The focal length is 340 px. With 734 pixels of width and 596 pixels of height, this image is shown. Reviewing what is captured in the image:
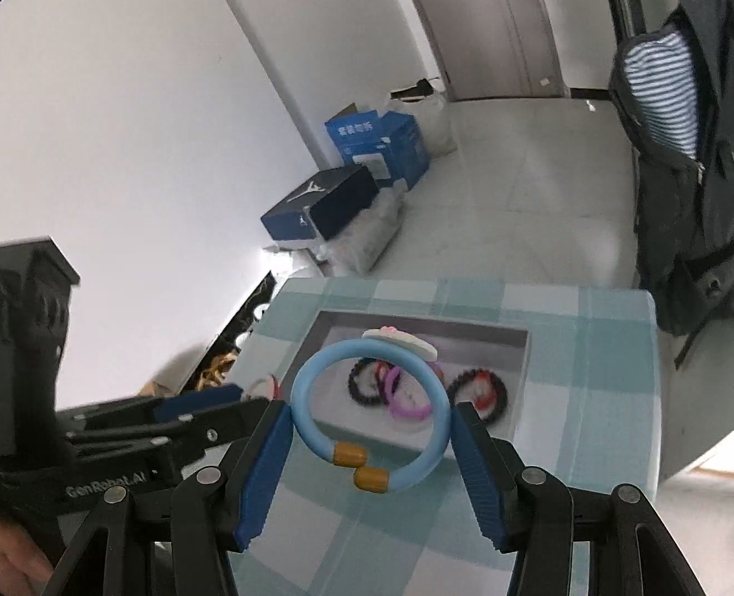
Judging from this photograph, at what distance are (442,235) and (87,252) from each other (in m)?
1.104

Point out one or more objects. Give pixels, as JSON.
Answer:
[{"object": "light blue bangle", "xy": [370, 414]}, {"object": "dark backpack", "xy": [696, 185]}]

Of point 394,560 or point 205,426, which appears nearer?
point 205,426

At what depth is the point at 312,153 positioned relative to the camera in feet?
4.361

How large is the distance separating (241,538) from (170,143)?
1108 millimetres

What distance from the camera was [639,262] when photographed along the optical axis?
0.422 meters

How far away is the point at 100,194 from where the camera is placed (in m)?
0.700

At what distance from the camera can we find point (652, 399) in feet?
0.603

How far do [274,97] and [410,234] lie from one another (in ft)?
2.441

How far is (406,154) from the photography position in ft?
4.366

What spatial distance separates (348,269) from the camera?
1.124 m

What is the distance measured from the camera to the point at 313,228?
3.379 ft

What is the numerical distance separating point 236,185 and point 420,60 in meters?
1.703

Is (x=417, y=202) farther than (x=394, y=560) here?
Yes

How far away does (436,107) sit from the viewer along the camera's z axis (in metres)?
1.348

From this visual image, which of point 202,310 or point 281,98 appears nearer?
point 202,310

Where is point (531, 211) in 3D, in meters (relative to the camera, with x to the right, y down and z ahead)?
(0.557, -0.303, 1.039)

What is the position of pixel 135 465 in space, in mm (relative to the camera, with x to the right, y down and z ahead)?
(-79, 55, 85)
